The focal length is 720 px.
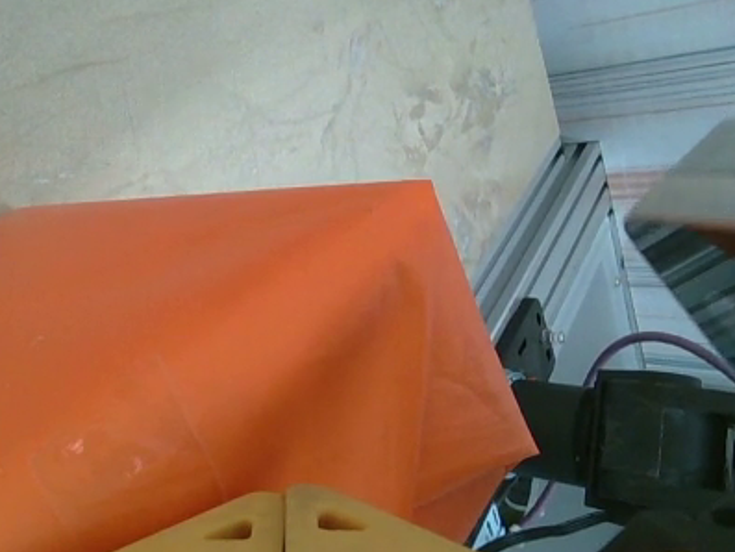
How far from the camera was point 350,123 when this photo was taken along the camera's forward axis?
0.370 m

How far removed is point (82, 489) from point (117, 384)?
14 millimetres

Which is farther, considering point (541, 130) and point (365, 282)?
point (541, 130)

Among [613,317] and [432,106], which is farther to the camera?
[613,317]

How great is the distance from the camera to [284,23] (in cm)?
32.4

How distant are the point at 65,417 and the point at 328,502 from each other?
1.28 inches

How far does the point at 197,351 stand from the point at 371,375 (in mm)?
32

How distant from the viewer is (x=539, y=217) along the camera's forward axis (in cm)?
59.2

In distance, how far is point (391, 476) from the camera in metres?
0.116

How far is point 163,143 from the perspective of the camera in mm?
268

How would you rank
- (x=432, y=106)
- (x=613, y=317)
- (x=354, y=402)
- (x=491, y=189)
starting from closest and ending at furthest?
(x=354, y=402) → (x=432, y=106) → (x=491, y=189) → (x=613, y=317)

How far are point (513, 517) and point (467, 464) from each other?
17.13 inches

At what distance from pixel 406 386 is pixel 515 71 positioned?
46.4 centimetres

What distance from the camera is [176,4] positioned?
0.891ft

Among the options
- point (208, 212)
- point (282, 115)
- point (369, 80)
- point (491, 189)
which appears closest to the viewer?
point (208, 212)

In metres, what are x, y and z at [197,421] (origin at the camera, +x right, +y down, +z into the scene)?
(-0.021, 0.018, 0.089)

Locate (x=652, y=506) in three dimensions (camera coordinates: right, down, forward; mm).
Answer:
(149, 121, 403)

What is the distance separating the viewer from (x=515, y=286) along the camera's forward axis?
0.541m

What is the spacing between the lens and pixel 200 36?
282 millimetres

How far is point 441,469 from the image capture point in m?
0.131

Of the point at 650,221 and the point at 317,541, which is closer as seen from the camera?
the point at 317,541

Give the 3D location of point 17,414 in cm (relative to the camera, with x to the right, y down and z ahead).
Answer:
(-4.3, 1.7, 8.4)

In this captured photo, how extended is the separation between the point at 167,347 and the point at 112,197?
17.4cm
